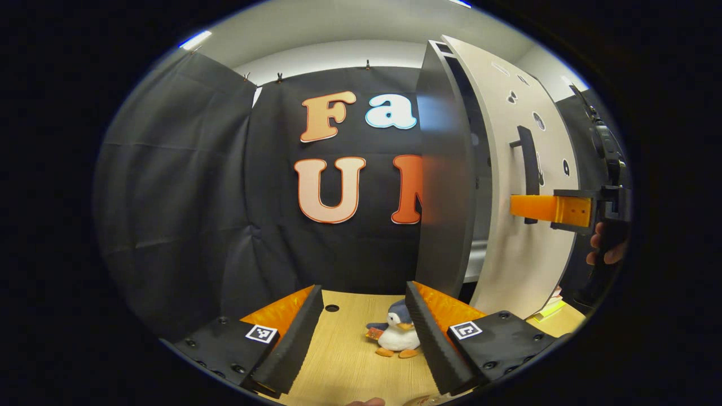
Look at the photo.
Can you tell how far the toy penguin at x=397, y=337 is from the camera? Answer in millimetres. 326 millimetres
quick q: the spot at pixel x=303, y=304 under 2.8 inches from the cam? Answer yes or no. No
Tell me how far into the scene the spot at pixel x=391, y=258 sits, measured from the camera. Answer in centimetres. 71.8 centimetres
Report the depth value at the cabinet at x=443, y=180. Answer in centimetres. 36.2 centimetres
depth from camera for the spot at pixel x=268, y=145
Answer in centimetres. 76.9 centimetres
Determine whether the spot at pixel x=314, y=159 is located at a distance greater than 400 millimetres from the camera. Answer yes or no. Yes
